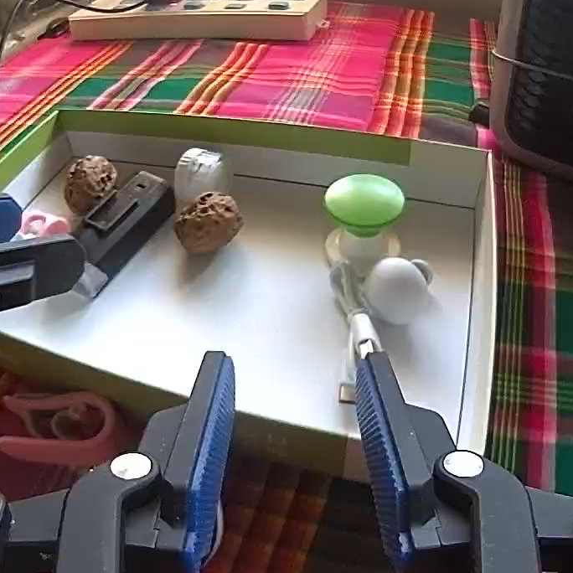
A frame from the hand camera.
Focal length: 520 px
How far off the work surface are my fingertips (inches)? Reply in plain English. The drop is 1.9 inches.
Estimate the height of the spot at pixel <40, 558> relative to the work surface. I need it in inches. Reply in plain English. It's 3.4 inches up.
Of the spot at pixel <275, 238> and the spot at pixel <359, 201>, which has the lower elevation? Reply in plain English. It's the spot at pixel <275, 238>.
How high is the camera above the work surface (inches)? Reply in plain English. It's 6.4 inches up.
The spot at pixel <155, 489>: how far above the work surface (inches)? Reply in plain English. It's 3.3 inches up.
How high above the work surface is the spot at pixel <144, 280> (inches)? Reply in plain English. Its height is 0.0 inches.
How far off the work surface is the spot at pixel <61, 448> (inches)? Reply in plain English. Its height is 0.6 inches.
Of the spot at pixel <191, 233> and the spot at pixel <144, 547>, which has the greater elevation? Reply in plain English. The spot at pixel <144, 547> is higher.
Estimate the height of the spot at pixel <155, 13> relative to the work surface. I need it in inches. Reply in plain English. It's 0.9 inches up.
